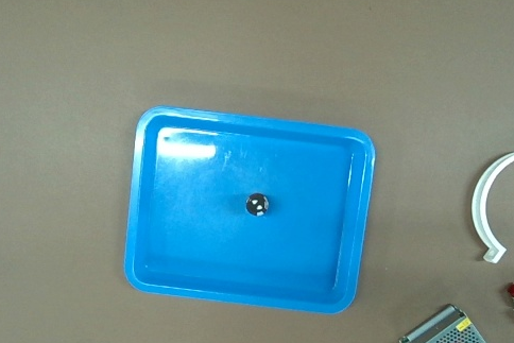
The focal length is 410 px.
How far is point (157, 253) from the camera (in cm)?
61.2
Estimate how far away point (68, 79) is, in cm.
58.8
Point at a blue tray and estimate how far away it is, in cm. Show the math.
Position in the image: (196, 241)
Opposite edges: (130, 196), (364, 224)
Span in pixels = √((364 - 130)² + (224 - 196)²) = 236 px
Actual span ≈ 33.3 cm
Distance from the camera = focal length × actual span / span in pixels = 410 × 33.3 / 236 = 57.9 cm
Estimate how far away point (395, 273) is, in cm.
61.7
